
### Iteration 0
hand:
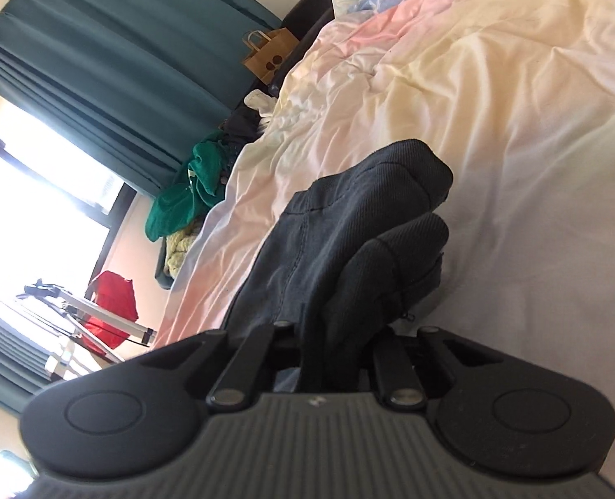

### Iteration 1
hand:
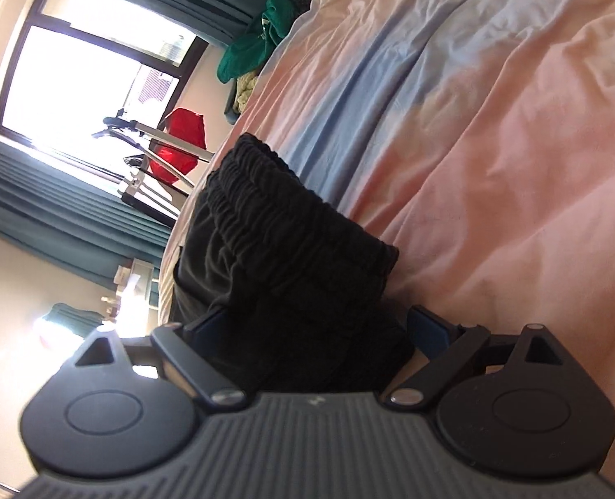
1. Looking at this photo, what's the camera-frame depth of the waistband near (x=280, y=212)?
about 13.4 cm
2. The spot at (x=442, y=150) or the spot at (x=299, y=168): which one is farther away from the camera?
the spot at (x=299, y=168)
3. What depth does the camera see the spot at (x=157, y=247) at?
about 205.0 cm
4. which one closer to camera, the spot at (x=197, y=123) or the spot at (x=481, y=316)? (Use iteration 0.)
the spot at (x=481, y=316)
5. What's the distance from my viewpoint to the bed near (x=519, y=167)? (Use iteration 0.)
about 16.2 cm
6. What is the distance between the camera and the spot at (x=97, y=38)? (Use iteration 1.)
about 126.4 cm
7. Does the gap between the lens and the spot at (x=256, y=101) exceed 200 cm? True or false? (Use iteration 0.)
false
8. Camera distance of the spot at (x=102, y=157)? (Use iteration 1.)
about 181.6 cm
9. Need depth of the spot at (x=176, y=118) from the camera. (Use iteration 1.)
about 136.5 cm
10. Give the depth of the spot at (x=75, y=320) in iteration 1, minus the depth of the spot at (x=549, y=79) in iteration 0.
147.2 cm
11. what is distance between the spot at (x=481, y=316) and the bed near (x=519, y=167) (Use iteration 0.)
about 10.4 cm
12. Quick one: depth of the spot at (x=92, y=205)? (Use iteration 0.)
about 149.9 cm
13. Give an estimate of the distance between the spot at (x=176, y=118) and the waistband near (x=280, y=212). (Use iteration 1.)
about 154.5 cm
